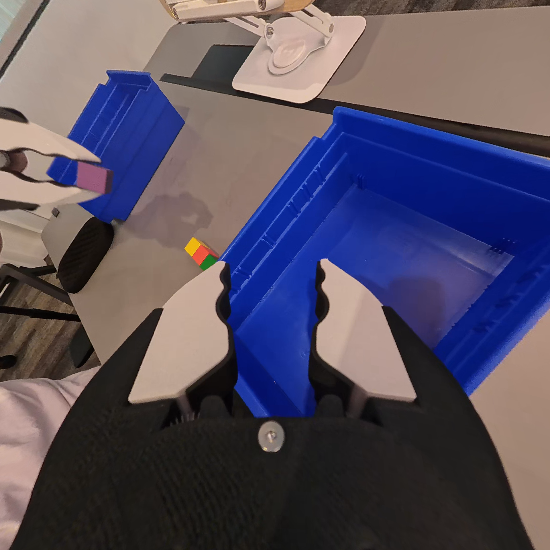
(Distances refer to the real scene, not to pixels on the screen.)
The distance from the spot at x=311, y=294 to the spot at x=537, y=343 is 204 mm.
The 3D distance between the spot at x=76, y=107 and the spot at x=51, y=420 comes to 2903 mm.
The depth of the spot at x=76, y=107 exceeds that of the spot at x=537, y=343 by 1937 mm.
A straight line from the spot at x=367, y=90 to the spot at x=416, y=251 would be 258 mm long.
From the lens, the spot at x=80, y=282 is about 523 mm away.
